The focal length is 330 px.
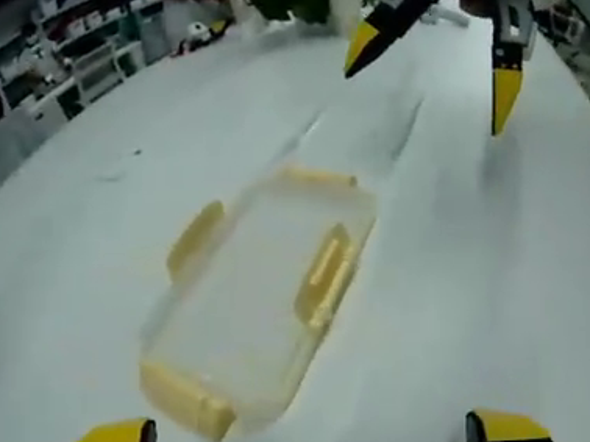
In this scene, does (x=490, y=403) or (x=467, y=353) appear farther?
(x=467, y=353)

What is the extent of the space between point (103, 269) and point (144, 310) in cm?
7.7

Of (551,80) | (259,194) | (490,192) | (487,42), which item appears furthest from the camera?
(487,42)

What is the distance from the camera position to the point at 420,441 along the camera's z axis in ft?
0.396

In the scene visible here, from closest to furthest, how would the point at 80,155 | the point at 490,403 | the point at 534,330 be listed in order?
the point at 490,403 → the point at 534,330 → the point at 80,155

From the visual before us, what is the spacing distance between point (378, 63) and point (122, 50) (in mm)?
2813

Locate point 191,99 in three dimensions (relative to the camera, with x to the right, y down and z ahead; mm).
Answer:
(-177, -212, 523)

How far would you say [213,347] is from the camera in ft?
0.591

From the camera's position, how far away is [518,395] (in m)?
0.122

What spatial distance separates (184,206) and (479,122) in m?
0.311

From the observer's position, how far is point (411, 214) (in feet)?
0.746

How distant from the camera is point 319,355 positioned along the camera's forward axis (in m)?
0.165

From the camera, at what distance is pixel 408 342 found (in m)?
0.160

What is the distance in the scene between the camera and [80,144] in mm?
550

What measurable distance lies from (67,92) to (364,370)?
2.961 m

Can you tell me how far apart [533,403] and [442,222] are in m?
0.135

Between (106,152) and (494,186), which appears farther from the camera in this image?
(106,152)

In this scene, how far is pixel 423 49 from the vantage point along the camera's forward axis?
526mm

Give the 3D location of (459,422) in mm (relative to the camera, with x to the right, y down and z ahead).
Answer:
(79, 94, 122)

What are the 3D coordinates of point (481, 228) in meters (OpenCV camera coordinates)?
(0.129, 0.002, 0.205)

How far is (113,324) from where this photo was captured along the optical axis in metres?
0.208

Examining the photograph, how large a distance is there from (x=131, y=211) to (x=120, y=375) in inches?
7.00

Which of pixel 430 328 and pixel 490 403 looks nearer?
pixel 490 403
